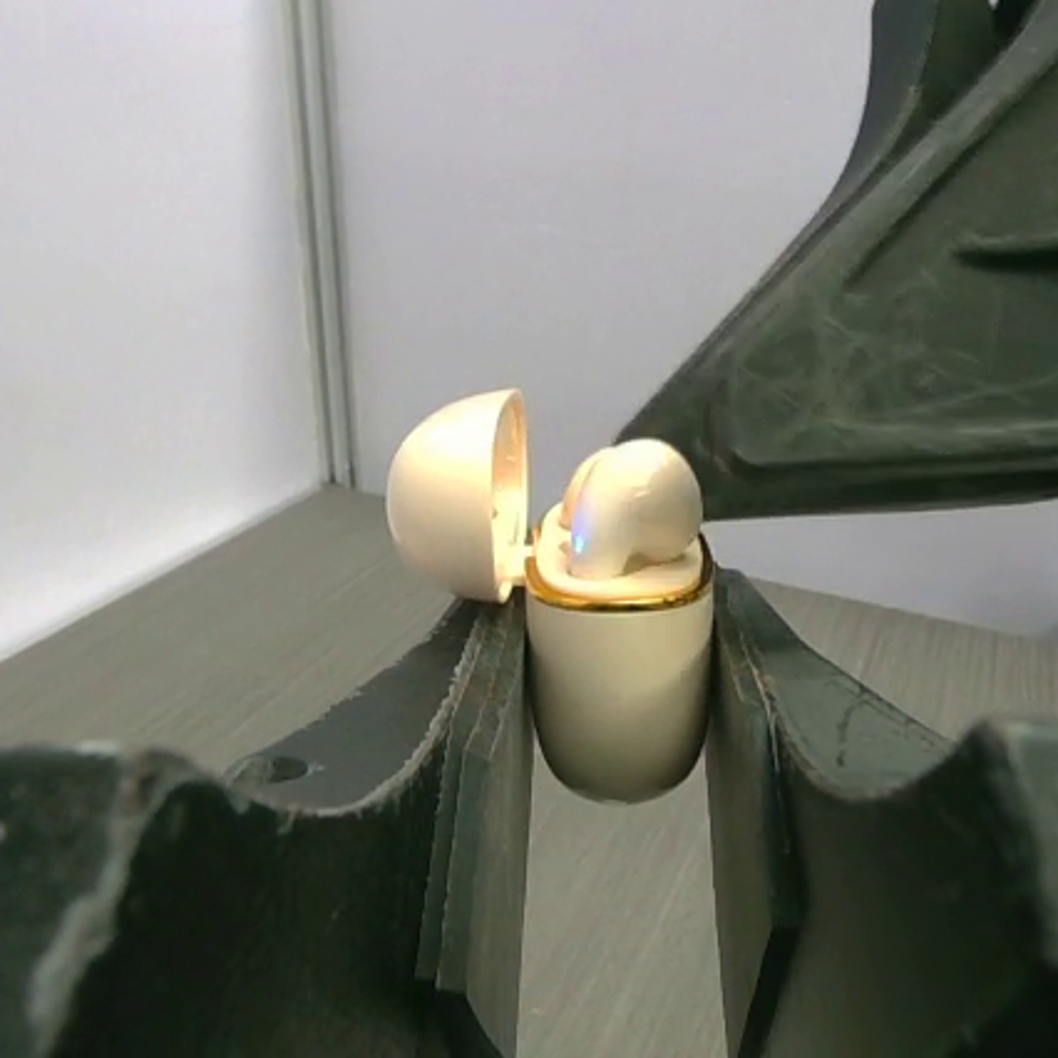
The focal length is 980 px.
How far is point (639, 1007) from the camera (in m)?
0.438
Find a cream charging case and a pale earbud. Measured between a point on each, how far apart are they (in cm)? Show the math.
Cream charging case: at (622, 649), depth ≈ 10.7 cm
Pale earbud: at (637, 505), depth ≈ 10.9 cm
Difference across the image ≈ 1.6 cm
Depth difference = 10.9 − 10.7 = 0.2 cm
Straight-line distance = √(difference across the image² + depth difference²) = √(1.6² + 0.2²) = 1.6 cm
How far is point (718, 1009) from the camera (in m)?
0.438
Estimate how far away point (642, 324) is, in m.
0.844
